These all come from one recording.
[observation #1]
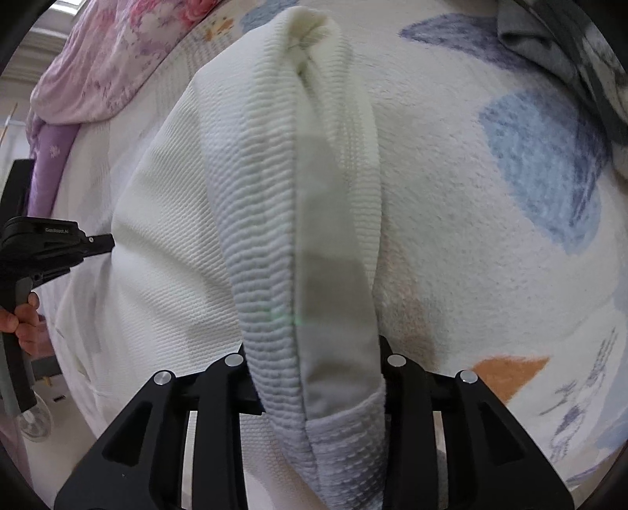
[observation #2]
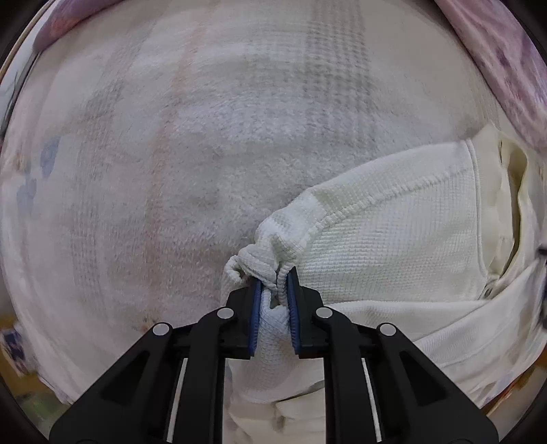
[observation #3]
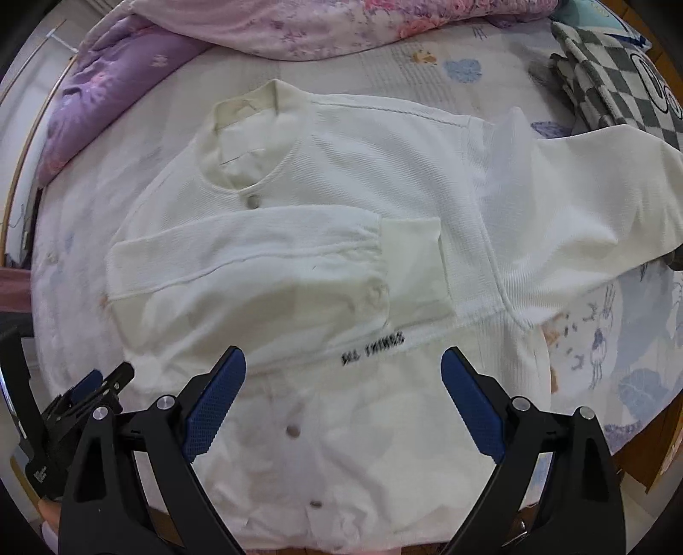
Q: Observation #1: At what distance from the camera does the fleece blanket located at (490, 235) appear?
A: Roughly 0.095 meters from the viewpoint.
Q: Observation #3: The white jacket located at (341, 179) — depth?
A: The camera is 0.264 meters from the white jacket located at (341, 179).
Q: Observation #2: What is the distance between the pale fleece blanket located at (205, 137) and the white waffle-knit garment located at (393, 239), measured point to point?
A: approx 0.132 meters
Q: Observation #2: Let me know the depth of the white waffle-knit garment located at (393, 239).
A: About 0.110 meters from the camera.
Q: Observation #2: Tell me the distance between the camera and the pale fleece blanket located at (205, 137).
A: Roughly 0.124 meters.
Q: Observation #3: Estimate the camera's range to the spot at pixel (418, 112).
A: I'd say 0.262 meters.
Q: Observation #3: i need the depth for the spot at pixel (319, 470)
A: 0.259 meters or so.
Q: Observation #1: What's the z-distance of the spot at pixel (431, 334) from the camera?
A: The spot at pixel (431, 334) sits about 0.105 meters away.
